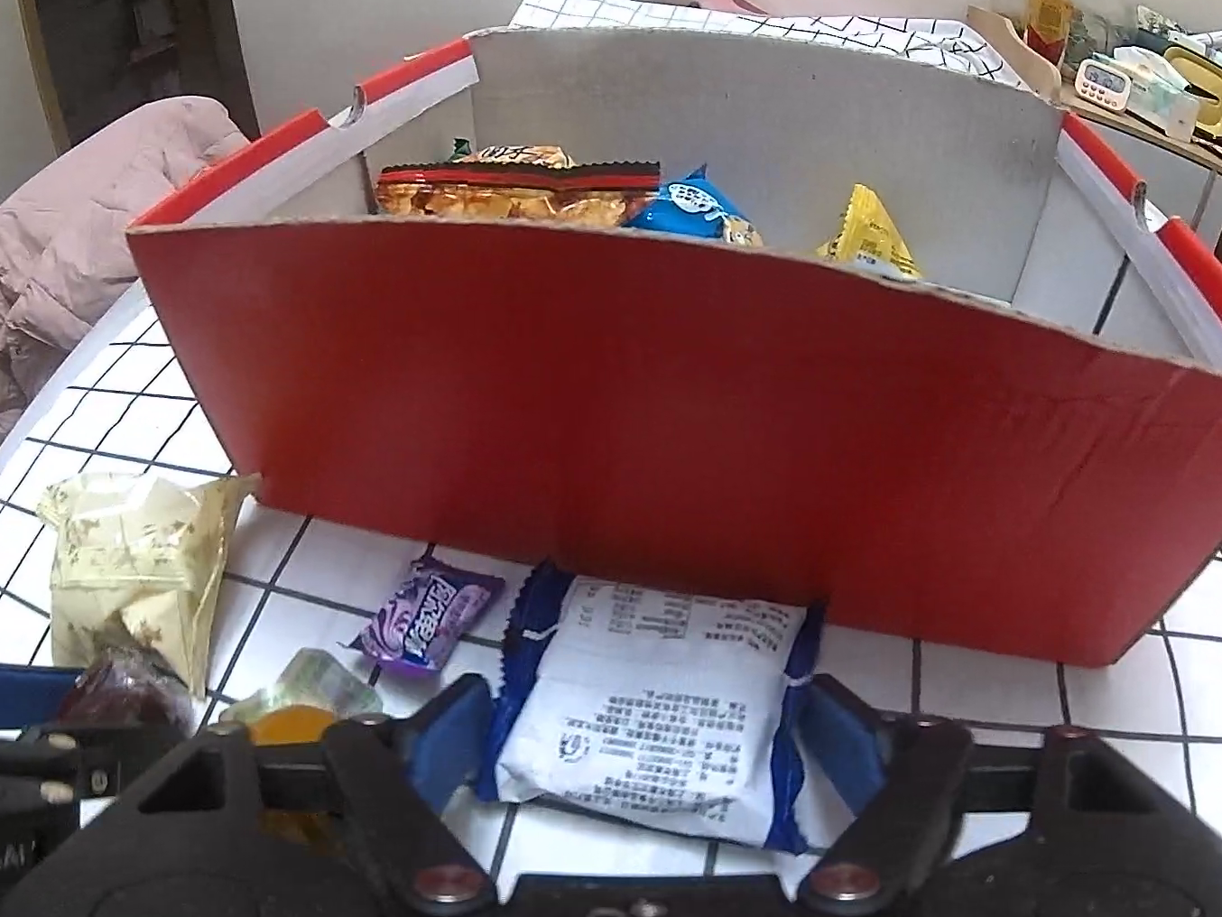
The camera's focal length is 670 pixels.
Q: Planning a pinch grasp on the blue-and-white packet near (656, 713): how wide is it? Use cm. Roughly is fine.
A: 6cm.
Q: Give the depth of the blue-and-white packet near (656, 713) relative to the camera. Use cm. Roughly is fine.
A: 14cm.
